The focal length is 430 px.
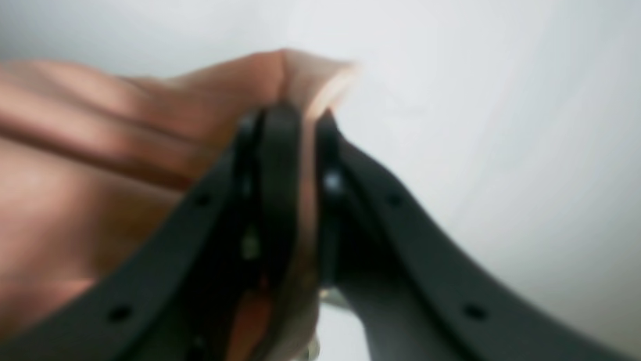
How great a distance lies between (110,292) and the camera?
61mm

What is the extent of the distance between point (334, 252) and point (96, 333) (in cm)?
5.8

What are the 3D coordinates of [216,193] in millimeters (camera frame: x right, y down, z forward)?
(-21, 3, 86)

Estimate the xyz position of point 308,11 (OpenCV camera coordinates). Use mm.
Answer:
(-14, -195, 485)

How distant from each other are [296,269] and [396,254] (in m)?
0.036

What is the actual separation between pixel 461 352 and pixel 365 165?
0.158 ft

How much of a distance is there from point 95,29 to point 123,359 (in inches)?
22.51

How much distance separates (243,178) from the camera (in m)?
0.095

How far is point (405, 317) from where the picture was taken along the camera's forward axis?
7.0 cm

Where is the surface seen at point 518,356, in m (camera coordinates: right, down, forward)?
(0.023, 0.021, 0.053)

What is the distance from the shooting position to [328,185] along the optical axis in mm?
95

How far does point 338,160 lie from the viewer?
0.320 ft

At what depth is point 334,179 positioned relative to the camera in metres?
0.095

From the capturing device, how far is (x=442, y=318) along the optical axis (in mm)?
59

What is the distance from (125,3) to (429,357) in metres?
0.551

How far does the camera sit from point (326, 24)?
0.494m

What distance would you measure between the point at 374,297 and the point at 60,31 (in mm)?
589

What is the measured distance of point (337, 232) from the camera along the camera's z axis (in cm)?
10.0
